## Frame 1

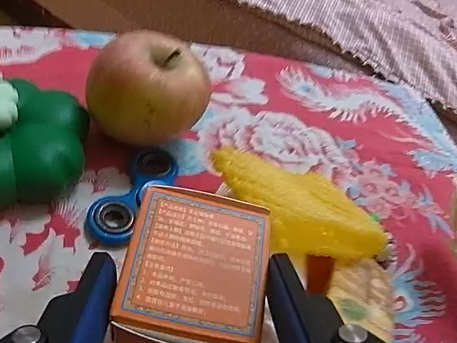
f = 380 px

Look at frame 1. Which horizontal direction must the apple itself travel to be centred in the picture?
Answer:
right
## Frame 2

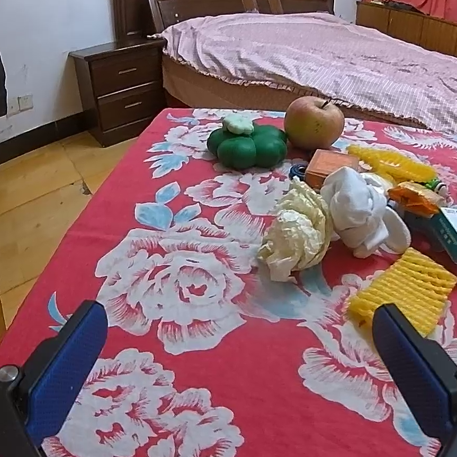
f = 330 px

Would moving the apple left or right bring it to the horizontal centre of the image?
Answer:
left
